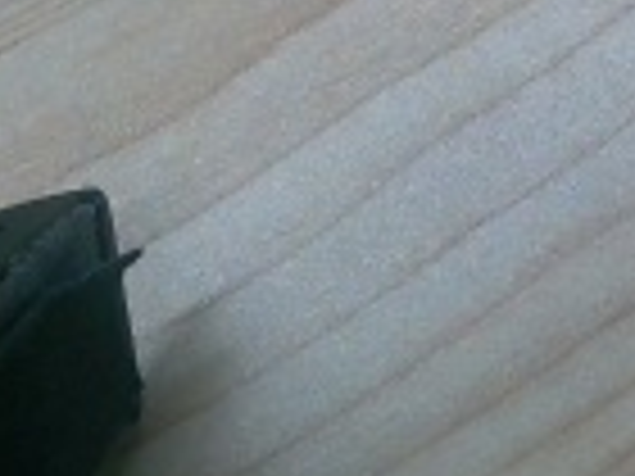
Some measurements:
Camera distance of the spot at pixel (11, 247)? Round it. Answer: The spot at pixel (11, 247) is at a depth of 3 in.
depth of the spot at pixel (573, 374)
Round it. Answer: Looking through the camera, the spot at pixel (573, 374) is about 4 in away.
How far does the spot at pixel (365, 419) lie from the point of view of this shot? Round it. Answer: The spot at pixel (365, 419) has a depth from the camera of 4 in.
